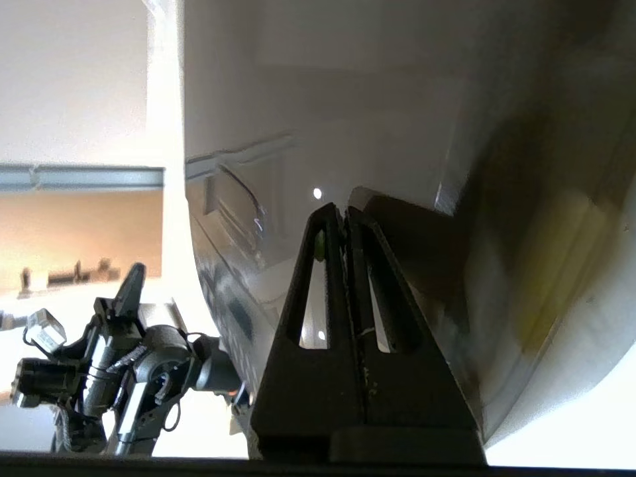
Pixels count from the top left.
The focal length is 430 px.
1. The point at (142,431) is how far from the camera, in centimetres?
57.1cm
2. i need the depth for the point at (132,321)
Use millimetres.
556mm
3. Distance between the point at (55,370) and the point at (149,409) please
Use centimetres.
13.0cm
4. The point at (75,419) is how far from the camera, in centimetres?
54.3cm
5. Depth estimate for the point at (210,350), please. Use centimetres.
60.1cm
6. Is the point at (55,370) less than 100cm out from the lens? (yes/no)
Yes
